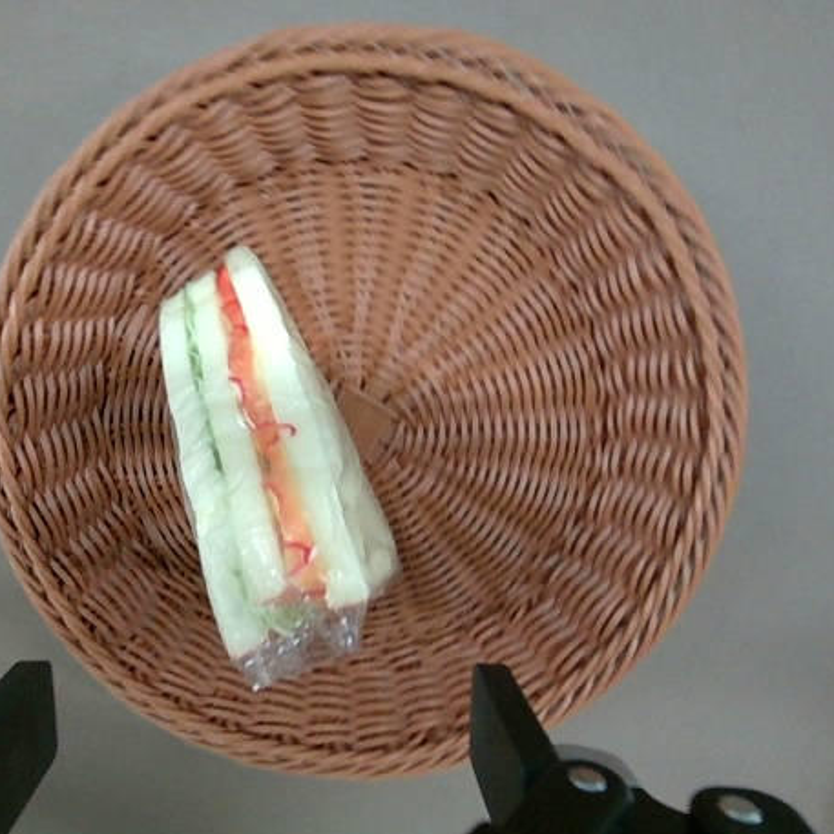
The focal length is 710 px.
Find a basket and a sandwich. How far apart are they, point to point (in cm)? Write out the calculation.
Basket: pixel (553, 327), depth ~ 29.7 cm
Sandwich: pixel (271, 466), depth ~ 22.3 cm
Gap in the image plane ~ 12.7 cm
Depth gap = 29.7 - 22.3 = 7.4 cm
Straight-line distance = sqrt(gap in the image plane**2 + depth gap**2) = sqrt(12.7**2 + 7.4**2) = 14.7 cm
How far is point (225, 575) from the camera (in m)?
0.21
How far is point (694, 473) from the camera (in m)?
0.27
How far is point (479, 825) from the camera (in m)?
0.09
